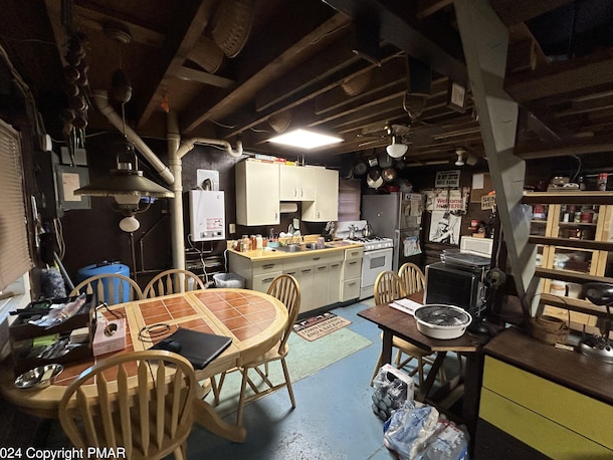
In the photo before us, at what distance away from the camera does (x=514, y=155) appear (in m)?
1.22

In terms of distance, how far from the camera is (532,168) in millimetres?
3648

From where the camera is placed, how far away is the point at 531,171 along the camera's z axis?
3.65m

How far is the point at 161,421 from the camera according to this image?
1.10m

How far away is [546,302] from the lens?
162 cm

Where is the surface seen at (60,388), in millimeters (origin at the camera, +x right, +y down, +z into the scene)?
(-978, 630, 1039)

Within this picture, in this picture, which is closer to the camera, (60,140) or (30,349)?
(30,349)

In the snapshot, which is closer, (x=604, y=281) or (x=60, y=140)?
(x=604, y=281)

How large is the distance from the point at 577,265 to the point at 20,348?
509 cm

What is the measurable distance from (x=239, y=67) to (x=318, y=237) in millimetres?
2927

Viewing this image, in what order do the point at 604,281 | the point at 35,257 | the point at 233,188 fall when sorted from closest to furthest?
1. the point at 604,281
2. the point at 35,257
3. the point at 233,188

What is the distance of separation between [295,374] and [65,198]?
2.39m

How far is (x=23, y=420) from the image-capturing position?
128cm

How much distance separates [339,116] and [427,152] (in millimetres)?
2149

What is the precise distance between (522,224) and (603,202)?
1.08ft

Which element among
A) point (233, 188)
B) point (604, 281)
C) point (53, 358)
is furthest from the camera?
point (233, 188)

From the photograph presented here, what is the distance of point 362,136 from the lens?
299 cm

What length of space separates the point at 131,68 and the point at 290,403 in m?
2.61

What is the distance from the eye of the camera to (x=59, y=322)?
1.19 m

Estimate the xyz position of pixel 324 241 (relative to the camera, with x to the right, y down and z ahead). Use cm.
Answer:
(26, 17, 397)

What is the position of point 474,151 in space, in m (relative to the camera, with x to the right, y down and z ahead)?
(2.23, -1.04, 3.60)

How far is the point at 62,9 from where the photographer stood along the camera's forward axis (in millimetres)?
1037
